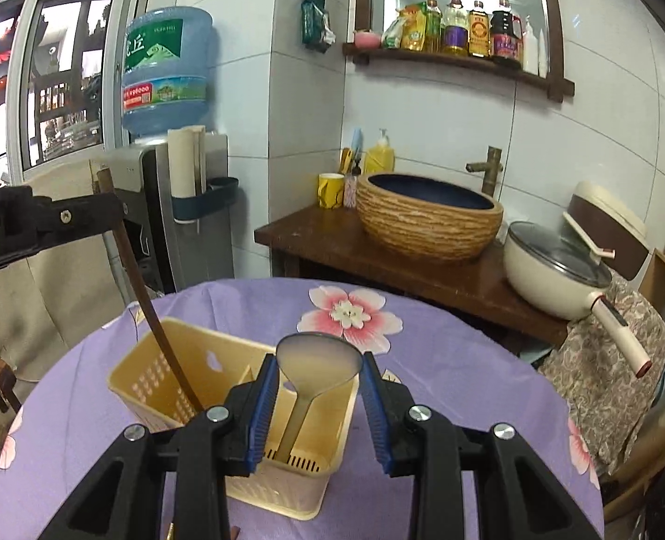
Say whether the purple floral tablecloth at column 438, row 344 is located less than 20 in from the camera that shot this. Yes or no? Yes.
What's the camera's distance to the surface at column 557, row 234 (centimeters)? Approximately 53.8 cm.
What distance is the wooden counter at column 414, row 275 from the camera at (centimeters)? Approximately 57.5 cm.
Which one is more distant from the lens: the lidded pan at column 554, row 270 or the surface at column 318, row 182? The surface at column 318, row 182.
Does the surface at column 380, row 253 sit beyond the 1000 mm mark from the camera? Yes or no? No.
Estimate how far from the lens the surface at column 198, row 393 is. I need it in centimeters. Approximately 19.8 cm.
